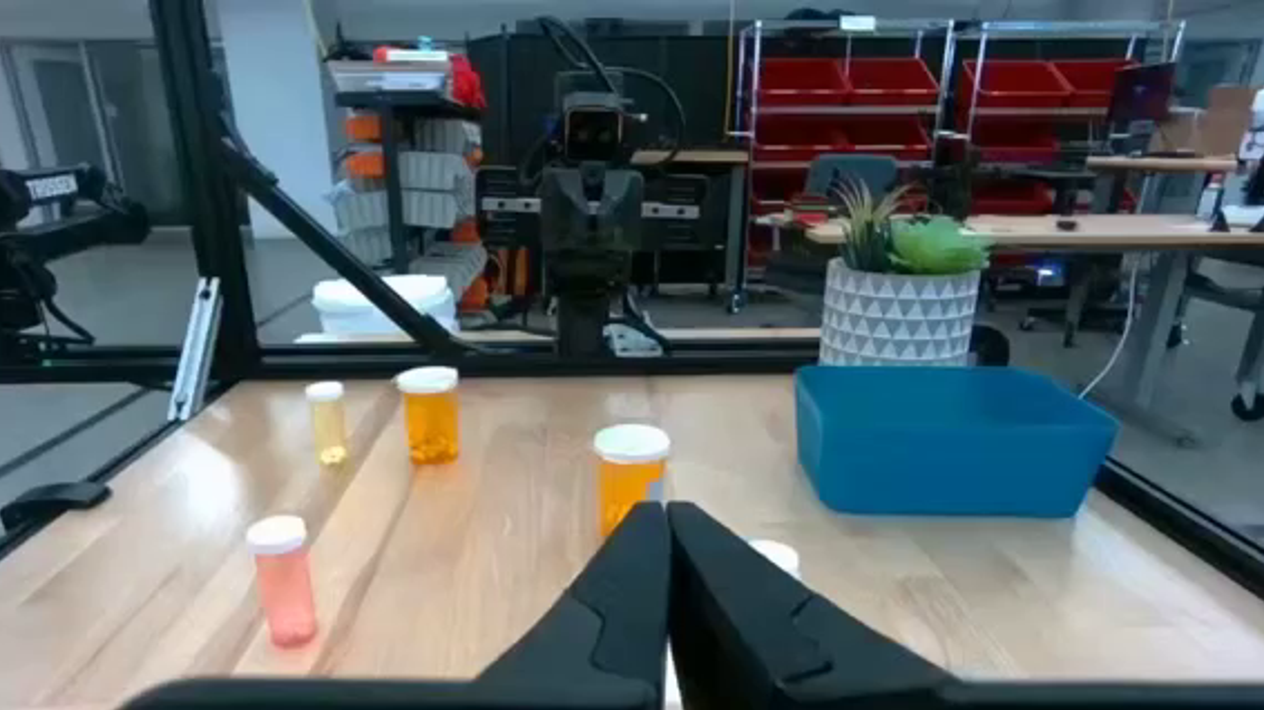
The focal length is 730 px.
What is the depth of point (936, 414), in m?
0.562
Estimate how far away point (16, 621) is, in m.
0.376
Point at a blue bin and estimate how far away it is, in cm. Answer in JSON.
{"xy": [941, 443], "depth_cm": 45.0}
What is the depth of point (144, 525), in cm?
47.1
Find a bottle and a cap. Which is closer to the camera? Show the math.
Bottle: pixel (278, 534), depth ≈ 34.2 cm
Cap: pixel (624, 443), depth ≈ 42.8 cm
Comparison: 34.2 < 42.8
Closer to the camera: bottle
